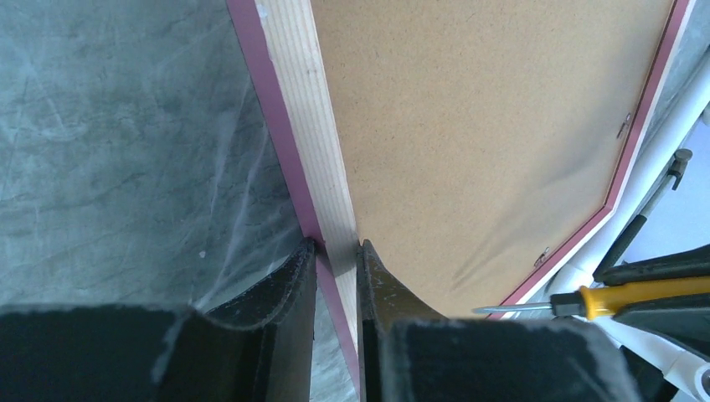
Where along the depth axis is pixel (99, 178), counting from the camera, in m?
0.098 m
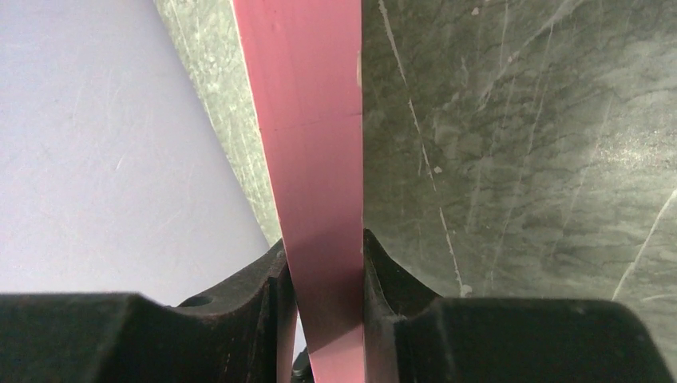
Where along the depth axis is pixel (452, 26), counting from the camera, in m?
0.220 m
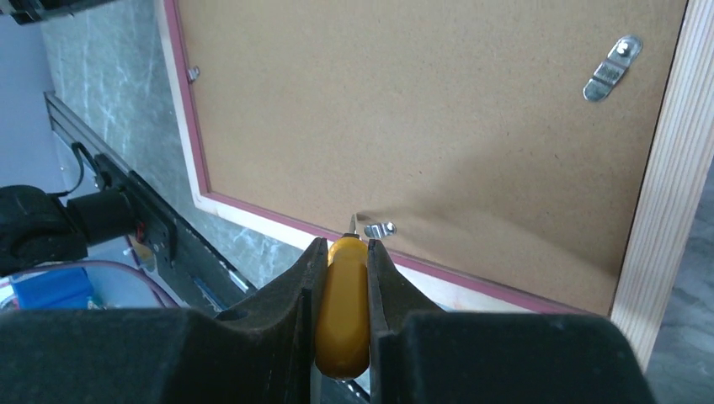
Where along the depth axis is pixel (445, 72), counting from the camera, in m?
0.172 m
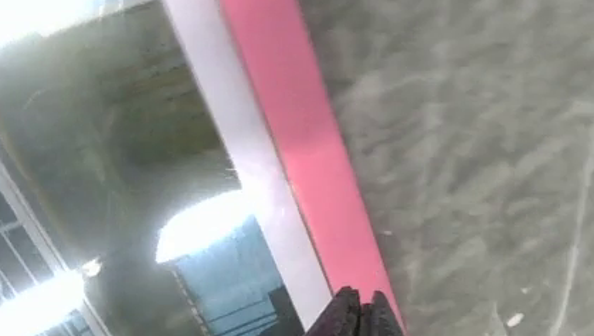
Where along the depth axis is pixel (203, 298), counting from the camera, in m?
0.227 m
